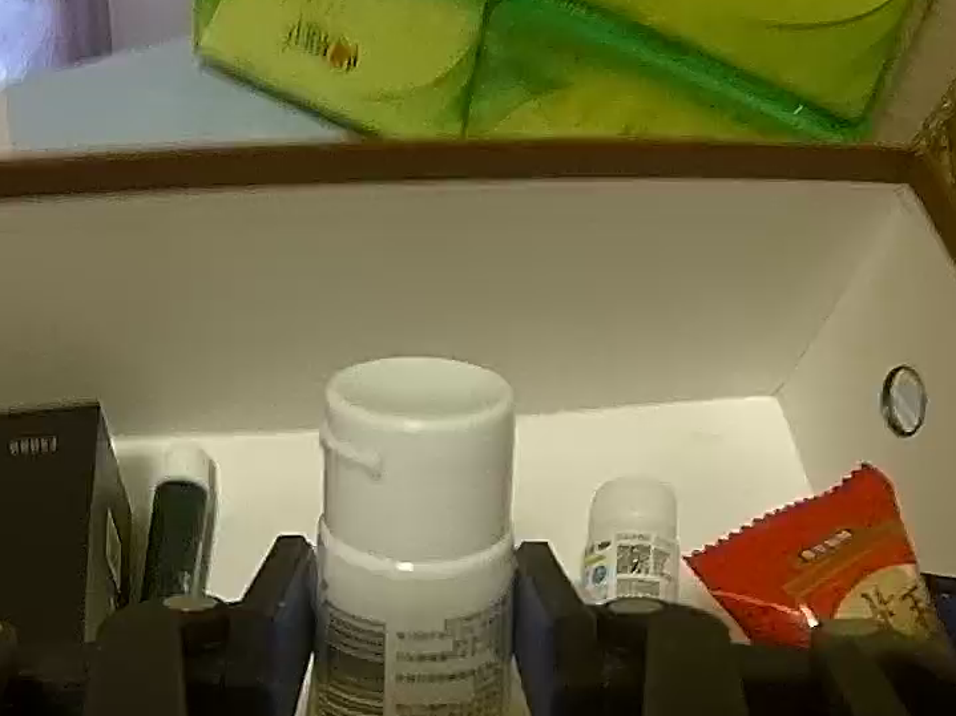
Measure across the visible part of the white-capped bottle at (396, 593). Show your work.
Real size: about 2.5 cm
Edges: (319, 590), (509, 598)
Apparent size = sqrt((509 - 319)^2 + (598 - 590)^2) = 190 px
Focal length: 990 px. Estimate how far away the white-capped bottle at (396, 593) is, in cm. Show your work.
Depth = focal length * real size / apparent size = 990 * 2.5 / 190 = 13.0 cm
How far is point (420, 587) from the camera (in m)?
0.121
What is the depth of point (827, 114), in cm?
29.2
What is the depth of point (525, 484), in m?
0.302
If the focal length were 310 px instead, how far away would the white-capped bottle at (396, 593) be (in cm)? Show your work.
Depth = focal length * real size / apparent size = 310 * 2.5 / 190 = 4.1 cm
